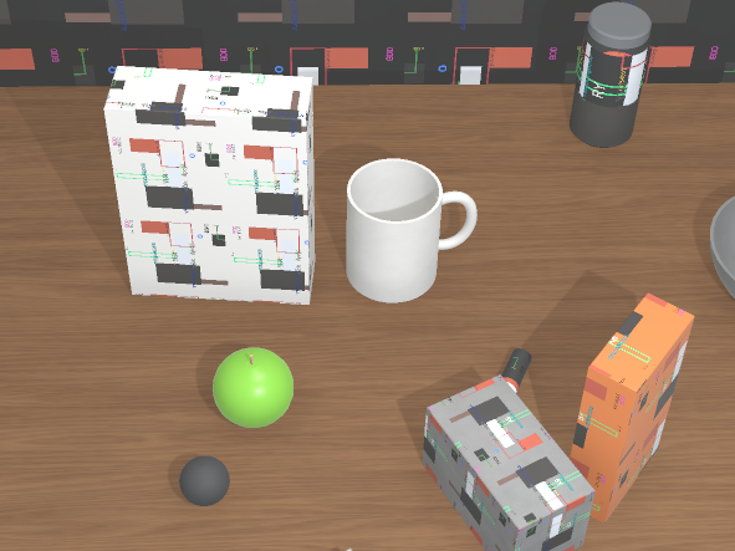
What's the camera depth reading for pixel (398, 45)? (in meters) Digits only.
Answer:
1.67
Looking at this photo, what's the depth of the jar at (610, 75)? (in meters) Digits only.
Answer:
1.36
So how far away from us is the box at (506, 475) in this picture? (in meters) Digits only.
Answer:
1.05
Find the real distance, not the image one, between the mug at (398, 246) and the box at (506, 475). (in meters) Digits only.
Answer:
0.26
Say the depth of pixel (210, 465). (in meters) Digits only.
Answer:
1.10
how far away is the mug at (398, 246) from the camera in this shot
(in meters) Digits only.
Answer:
1.22
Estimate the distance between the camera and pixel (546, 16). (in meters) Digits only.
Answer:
1.65
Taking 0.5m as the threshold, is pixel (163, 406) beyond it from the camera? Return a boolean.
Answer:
True
